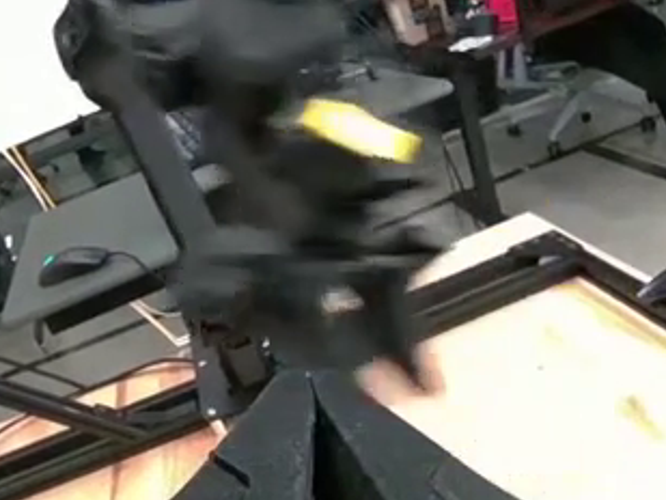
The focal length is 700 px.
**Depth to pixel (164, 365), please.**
Approx. 33 in.

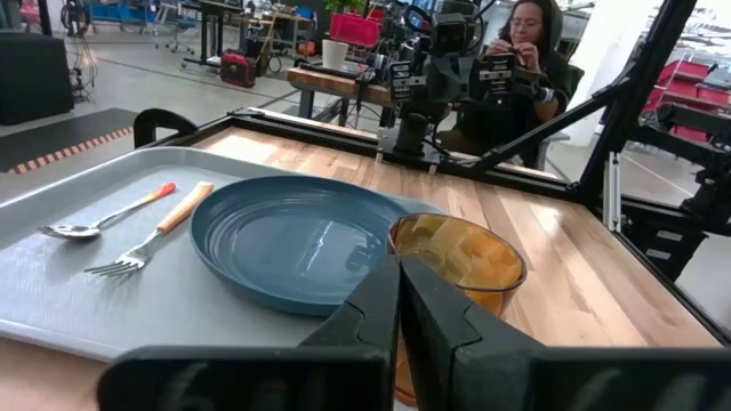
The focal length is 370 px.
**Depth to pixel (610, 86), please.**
Approx. 27 in.

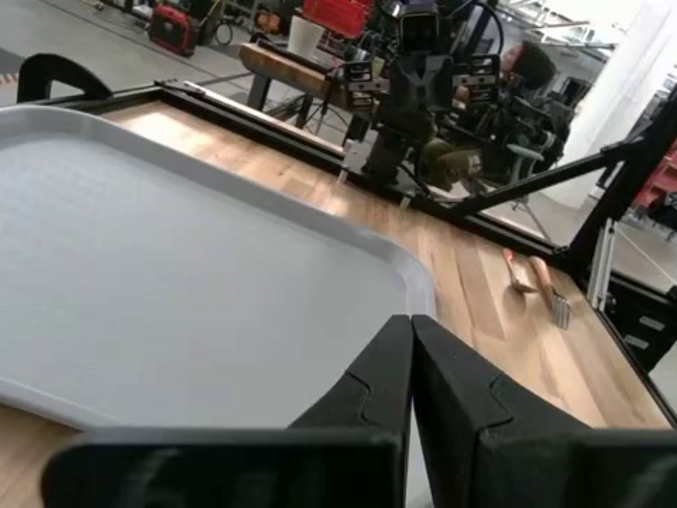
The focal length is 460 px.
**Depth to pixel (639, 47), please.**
Approx. 149 in.

